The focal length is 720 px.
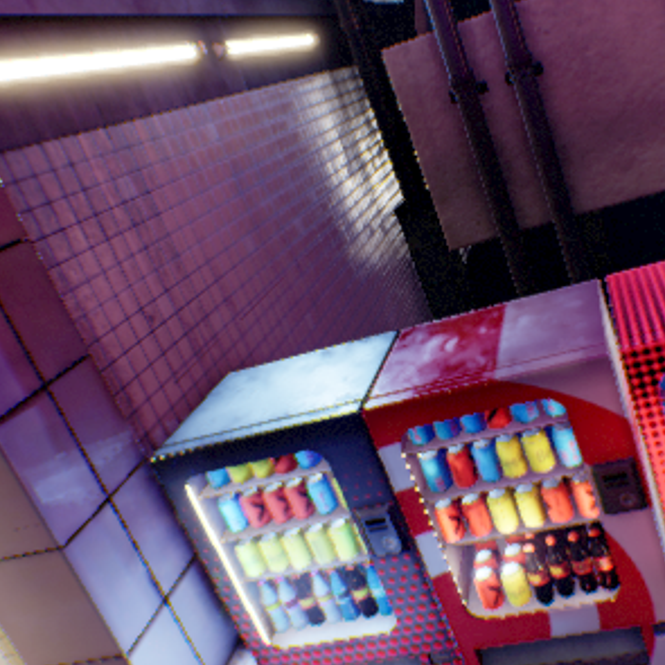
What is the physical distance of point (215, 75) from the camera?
558cm

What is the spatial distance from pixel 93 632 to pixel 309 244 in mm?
3799

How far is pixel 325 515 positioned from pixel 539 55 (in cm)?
476

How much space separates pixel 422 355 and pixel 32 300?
5.74 ft

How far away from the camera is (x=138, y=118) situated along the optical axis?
4562mm

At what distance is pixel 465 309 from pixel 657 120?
369 centimetres

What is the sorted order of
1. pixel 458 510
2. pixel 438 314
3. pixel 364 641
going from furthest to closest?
pixel 438 314
pixel 364 641
pixel 458 510

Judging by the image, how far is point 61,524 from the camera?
324cm

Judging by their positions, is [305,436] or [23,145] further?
[23,145]

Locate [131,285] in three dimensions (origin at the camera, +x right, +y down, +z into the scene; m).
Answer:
(-1.05, -0.27, 4.17)

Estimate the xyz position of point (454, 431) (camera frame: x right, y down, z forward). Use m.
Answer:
(0.58, 0.45, 3.32)

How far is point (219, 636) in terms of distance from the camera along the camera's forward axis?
13.0ft

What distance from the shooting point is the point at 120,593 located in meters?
3.43

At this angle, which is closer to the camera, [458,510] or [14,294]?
[14,294]

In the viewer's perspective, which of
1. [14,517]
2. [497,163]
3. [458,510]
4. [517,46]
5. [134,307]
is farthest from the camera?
[497,163]

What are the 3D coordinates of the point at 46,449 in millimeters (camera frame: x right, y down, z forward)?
(-1147, 474, 3258)

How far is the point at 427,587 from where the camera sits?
11.6 ft

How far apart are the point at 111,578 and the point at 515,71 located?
498cm

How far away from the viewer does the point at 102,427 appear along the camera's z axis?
3571 mm

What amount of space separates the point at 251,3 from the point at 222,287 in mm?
2874

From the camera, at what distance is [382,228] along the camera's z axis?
27.8ft

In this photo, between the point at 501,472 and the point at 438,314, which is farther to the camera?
the point at 438,314

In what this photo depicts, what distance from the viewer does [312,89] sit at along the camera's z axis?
7.45m
